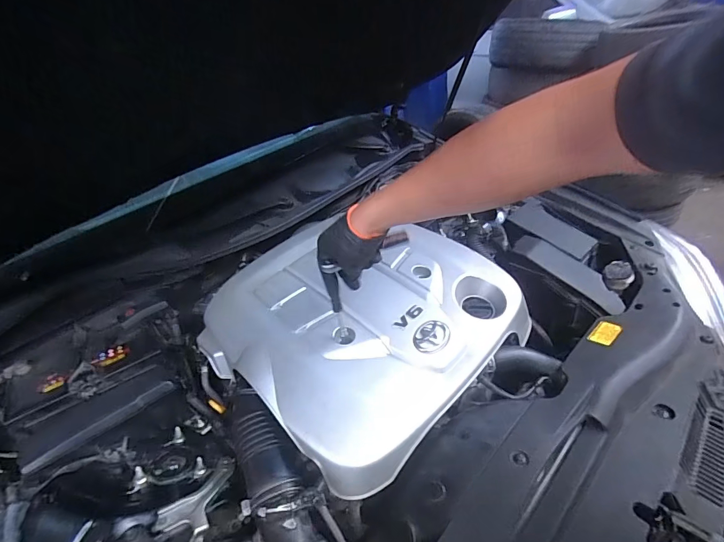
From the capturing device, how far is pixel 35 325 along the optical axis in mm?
807

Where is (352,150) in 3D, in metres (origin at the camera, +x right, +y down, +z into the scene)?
(-0.031, -0.414, 1.365)

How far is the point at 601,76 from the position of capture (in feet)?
1.14

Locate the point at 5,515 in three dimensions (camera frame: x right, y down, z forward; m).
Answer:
(-0.552, 0.378, 0.617)

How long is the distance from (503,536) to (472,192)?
0.50 m

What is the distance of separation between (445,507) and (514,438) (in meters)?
0.16

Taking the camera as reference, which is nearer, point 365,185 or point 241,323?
point 241,323

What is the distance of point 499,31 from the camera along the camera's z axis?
8.083 ft

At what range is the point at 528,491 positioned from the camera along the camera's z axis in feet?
2.02

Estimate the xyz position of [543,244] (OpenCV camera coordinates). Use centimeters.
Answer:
(47.1, -6.9, 103.7)

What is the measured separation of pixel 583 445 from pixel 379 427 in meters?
0.34

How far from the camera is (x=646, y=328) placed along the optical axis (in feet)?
2.78

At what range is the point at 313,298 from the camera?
0.81 metres

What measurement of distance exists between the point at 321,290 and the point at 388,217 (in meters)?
0.34

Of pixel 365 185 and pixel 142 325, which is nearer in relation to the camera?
pixel 142 325

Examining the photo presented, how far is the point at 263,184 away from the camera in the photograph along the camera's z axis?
3.742 ft

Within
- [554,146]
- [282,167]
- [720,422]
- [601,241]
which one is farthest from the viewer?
[282,167]

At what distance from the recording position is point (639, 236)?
1080mm

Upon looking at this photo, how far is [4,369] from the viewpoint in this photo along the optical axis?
77.4cm

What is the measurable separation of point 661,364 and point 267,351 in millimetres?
760

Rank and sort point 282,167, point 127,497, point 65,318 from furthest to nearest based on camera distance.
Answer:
point 282,167 > point 65,318 > point 127,497

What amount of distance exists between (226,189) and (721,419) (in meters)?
1.21

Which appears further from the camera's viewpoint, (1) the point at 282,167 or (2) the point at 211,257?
(1) the point at 282,167
